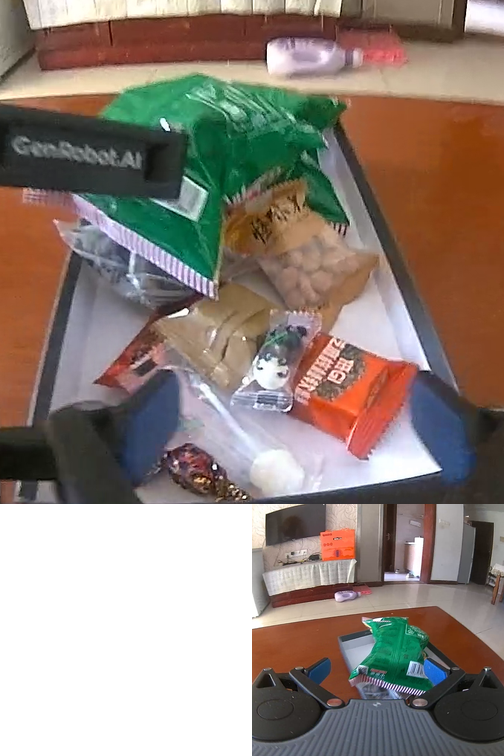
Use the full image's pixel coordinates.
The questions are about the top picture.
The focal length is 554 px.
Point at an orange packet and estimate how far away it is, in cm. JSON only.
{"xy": [350, 385], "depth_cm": 23.4}
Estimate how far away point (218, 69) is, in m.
1.871
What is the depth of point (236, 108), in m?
0.255
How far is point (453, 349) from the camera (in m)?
0.284
